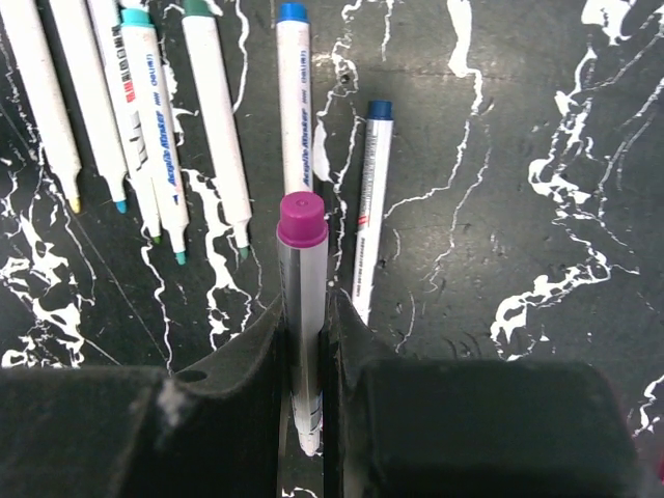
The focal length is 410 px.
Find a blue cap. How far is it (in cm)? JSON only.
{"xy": [379, 108], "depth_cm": 17.0}
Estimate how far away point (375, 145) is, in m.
0.17
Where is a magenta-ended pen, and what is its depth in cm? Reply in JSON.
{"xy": [303, 225], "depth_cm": 8.7}
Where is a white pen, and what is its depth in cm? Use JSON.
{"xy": [77, 25], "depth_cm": 16.8}
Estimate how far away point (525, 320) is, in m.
0.21
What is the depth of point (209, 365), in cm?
7.9
